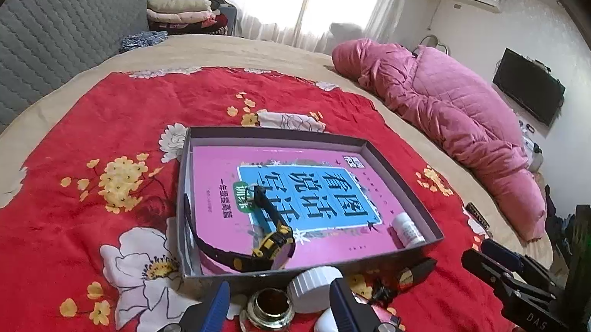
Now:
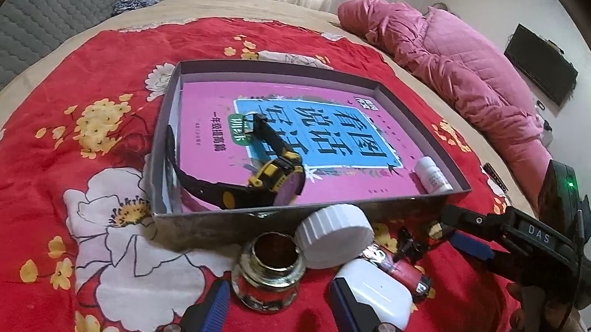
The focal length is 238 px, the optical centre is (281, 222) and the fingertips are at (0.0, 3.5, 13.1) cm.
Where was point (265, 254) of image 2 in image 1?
[265, 304]
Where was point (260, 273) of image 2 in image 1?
[261, 318]
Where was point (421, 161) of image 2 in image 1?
[397, 217]
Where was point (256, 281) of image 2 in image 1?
[258, 323]
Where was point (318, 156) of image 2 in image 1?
[307, 220]
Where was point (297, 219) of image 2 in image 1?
[288, 278]
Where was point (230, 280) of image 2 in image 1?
[238, 322]
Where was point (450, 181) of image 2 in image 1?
[423, 232]
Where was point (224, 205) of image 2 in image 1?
[234, 267]
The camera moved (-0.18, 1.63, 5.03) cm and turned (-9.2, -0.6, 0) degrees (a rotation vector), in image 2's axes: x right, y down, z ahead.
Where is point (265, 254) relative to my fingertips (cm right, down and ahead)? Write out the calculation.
Same point in image 1: (265, 304)
Lens distortion: too large to triangulate
Depth by eye: about 12.4 cm
Right of the camera = (x - centre x) * depth / focal length = (265 - 281) * 12.4 / 238 = -0.8 cm
Down from the camera = (y - centre y) * depth / focal length = (254 - 222) * 12.4 / 238 = 1.7 cm
Offset = (right, down, depth) - fingertips = (-0.8, 1.7, 12.4) - (0.0, 3.5, 13.1) = (-0.8, -1.8, -0.7) cm
If I closed now, would that point be between the fingertips? no
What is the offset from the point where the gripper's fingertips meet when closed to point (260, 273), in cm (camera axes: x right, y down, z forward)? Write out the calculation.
Same point in image 1: (261, 318)
Lens distortion: small
With the camera's turn undone = (261, 318) rotated by (9.2, 0.6, 0) degrees = (264, 276)
Disparity in x = 264 - 260 = 4 px, too small to triangulate
Depth by eye: about 11.7 cm
Right of the camera = (x - centre x) * depth / focal length = (260 - 281) * 11.7 / 238 = -1.0 cm
Down from the camera = (y - centre y) * depth / focal length = (273 - 222) * 11.7 / 238 = 2.5 cm
Offset = (right, down, depth) - fingertips = (-1.0, 2.5, 11.7) - (0.0, 3.5, 13.1) = (-1.0, -1.0, -1.4) cm
If I closed now, would that point be between the fingertips? maybe
